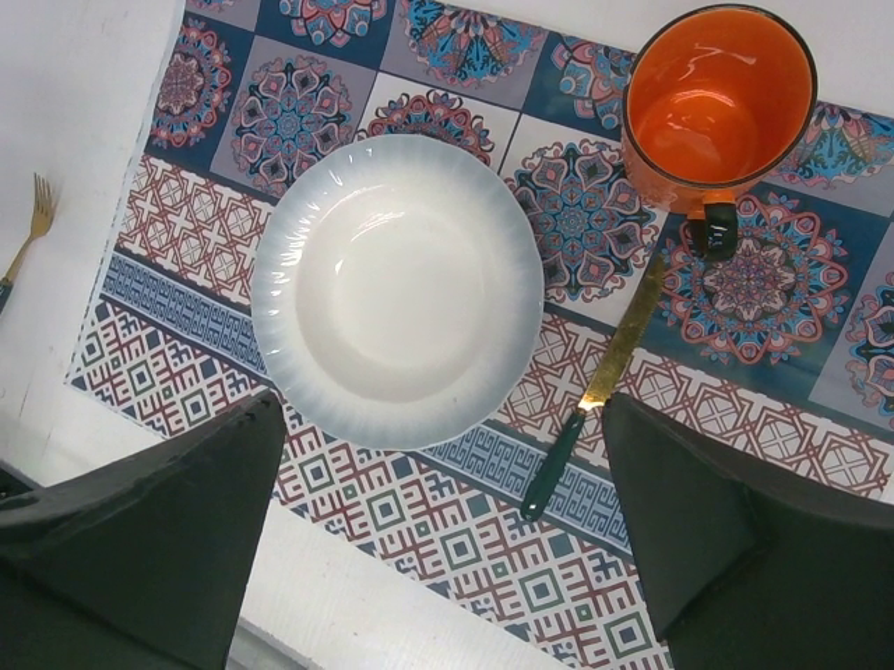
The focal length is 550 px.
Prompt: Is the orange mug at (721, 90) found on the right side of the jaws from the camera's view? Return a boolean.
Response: True

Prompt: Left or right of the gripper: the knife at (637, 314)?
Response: Looks like right.

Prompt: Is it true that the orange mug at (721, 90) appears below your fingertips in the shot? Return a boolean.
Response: False.

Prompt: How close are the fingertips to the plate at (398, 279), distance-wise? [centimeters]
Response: I'd put it at 25 centimeters.

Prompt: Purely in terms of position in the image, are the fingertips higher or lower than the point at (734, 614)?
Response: The fingertips are higher in the image.

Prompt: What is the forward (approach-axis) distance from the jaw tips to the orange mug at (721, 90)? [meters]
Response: About 0.24 meters, forward only.

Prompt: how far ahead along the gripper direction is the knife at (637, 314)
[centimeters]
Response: Looks like 15 centimeters.

